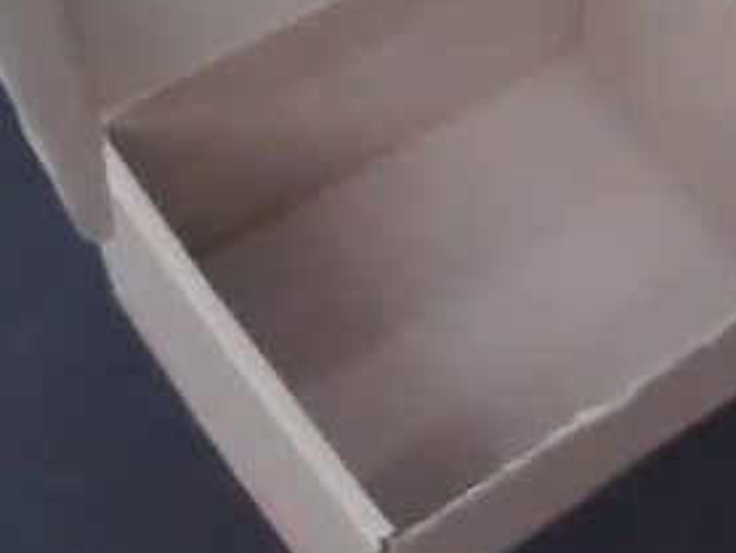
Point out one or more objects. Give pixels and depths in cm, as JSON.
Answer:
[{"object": "box", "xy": [500, 285], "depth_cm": 43.4}]

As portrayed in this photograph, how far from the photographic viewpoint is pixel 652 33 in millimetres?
428

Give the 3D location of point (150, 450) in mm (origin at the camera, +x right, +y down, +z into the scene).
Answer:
(-61, 49, 406)

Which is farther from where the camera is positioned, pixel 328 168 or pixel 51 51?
pixel 328 168

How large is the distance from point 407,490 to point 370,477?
11mm

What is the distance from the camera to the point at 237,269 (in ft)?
1.416

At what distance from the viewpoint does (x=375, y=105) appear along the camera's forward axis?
42.8 centimetres

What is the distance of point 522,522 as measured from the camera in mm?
374

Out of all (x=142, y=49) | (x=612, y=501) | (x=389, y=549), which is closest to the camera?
(x=389, y=549)

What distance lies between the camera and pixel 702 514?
1.331ft

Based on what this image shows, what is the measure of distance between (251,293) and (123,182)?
9.7cm

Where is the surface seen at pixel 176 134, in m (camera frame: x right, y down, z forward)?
(-0.049, -0.036, 0.376)

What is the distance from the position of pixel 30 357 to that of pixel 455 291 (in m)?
0.126

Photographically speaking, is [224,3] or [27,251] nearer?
[224,3]

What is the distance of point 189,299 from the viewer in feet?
1.071

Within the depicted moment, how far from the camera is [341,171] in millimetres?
445

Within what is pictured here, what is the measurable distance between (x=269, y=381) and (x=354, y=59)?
120mm

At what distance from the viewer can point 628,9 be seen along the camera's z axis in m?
0.434
